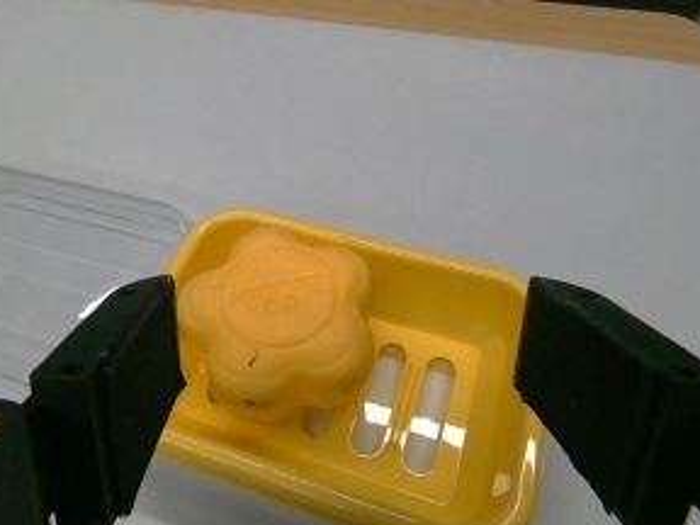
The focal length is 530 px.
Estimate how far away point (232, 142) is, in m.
0.271
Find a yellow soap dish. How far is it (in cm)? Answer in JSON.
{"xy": [411, 465], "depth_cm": 16.9}
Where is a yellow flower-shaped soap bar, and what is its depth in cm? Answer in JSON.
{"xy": [271, 309], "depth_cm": 15.8}
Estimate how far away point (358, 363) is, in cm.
15.4
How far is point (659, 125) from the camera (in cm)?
26.4
